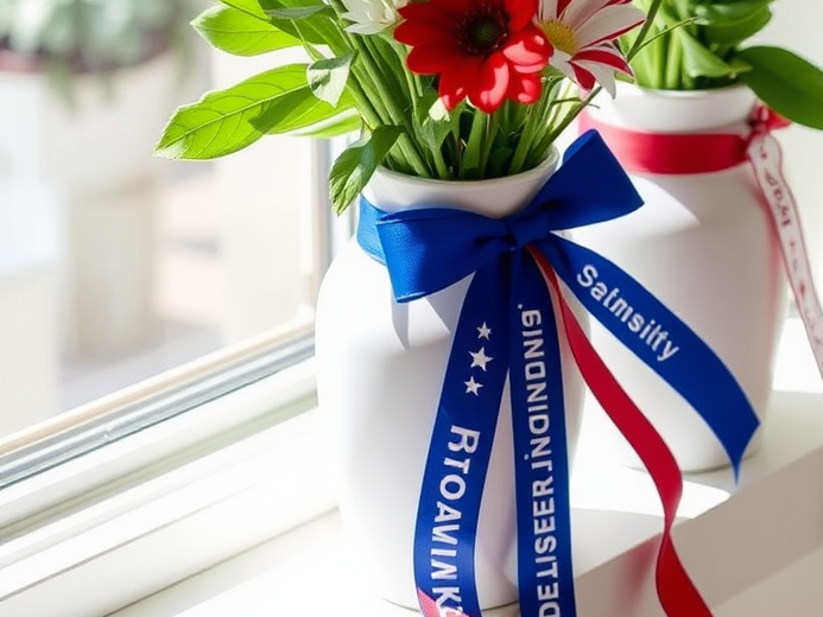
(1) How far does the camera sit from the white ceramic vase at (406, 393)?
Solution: The camera is 90.6 centimetres from the white ceramic vase at (406, 393).
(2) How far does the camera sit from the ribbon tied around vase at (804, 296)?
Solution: The camera is 103.5 centimetres from the ribbon tied around vase at (804, 296).
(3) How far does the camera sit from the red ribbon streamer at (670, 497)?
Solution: The camera is 94.6 centimetres from the red ribbon streamer at (670, 497).
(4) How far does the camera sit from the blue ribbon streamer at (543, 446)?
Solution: The camera is 91.2 centimetres from the blue ribbon streamer at (543, 446).
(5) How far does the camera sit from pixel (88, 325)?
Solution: The camera is 104.5 centimetres from pixel (88, 325).
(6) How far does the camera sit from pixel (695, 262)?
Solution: The camera is 100.6 centimetres from pixel (695, 262).
